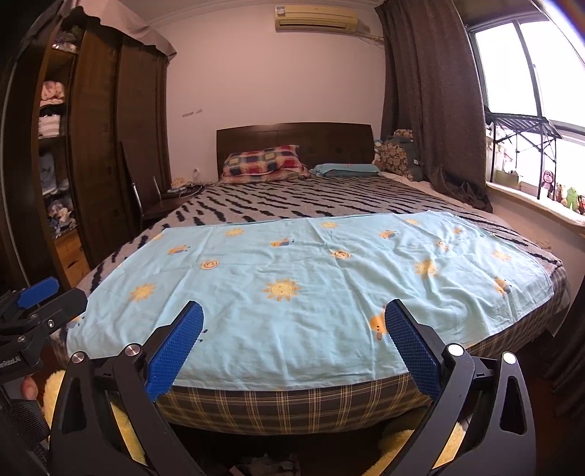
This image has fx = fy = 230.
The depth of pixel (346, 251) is 0.48m.
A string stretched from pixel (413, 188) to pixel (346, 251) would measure 1.14m.
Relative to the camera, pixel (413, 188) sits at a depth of 1.30m.
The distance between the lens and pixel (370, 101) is 1.81m.
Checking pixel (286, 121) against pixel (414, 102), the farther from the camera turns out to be pixel (286, 121).
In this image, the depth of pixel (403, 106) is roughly 1.60m.
